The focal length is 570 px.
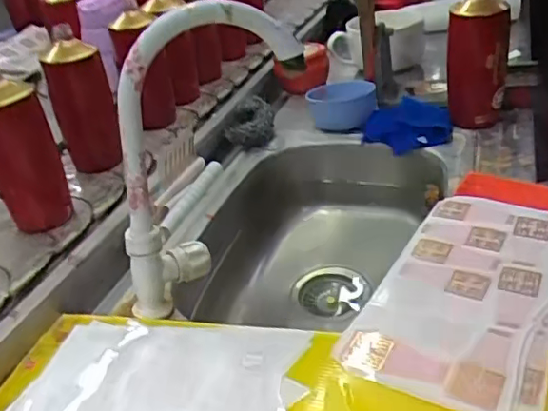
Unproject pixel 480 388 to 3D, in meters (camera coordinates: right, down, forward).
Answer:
(0.158, 0.140, 0.437)

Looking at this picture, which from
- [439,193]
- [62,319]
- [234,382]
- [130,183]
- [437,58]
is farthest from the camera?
[437,58]

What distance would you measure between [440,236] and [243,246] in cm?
38.6

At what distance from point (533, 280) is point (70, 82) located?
62.4 centimetres

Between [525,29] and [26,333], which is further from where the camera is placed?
[525,29]

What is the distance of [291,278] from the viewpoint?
2.517 feet

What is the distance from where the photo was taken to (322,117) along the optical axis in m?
0.898

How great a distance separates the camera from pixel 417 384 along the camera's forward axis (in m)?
0.452

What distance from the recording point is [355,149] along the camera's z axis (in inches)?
34.50

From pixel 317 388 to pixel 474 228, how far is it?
0.882ft

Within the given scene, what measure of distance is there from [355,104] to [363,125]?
0.143 ft

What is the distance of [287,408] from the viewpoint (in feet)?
1.492

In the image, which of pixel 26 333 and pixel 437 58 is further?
pixel 437 58

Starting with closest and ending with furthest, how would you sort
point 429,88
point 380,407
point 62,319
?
point 380,407
point 62,319
point 429,88

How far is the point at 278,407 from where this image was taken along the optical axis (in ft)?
1.495

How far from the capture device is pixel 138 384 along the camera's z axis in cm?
50.0

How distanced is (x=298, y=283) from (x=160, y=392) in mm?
312

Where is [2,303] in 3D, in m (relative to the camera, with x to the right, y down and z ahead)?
(-0.280, 0.101, 0.590)

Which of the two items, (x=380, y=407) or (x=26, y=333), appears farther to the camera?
(x=26, y=333)

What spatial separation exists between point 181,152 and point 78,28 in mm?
417

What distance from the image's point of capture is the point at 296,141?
901mm

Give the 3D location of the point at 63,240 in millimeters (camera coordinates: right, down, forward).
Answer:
(-257, 42, 697)

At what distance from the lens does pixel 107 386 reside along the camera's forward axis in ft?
1.650
